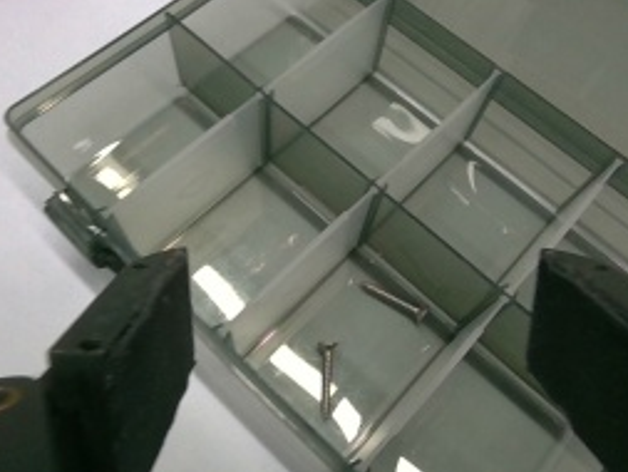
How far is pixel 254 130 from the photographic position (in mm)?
181

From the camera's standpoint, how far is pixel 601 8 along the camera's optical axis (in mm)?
248

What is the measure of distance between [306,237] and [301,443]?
70 millimetres

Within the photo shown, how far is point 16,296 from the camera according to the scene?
0.180 m

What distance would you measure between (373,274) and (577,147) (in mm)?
79

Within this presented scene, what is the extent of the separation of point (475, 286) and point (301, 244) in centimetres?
6.5

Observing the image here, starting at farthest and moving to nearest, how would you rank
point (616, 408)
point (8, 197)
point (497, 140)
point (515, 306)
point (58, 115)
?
point (497, 140), point (8, 197), point (58, 115), point (515, 306), point (616, 408)

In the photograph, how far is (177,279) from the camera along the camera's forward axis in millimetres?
90

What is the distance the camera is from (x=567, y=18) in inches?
9.67

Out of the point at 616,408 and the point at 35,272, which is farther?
the point at 35,272

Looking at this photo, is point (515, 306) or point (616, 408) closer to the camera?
point (616, 408)

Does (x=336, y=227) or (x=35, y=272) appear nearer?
(x=336, y=227)

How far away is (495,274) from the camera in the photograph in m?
0.192

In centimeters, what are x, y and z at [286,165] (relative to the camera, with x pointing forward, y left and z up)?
(19.6, 1.0, 2.5)

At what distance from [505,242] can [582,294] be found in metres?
0.119

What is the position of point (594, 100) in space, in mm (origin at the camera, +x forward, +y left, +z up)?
(228, -118, 57)

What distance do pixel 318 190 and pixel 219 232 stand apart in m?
0.038

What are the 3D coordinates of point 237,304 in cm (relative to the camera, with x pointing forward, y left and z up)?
(18.2, 2.6, -2.3)

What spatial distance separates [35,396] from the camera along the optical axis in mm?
66

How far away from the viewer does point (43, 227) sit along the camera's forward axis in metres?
0.191

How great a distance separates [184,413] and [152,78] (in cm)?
11.9

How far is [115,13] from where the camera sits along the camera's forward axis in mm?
233

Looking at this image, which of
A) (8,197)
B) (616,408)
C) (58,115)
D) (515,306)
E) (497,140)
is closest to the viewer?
(616,408)
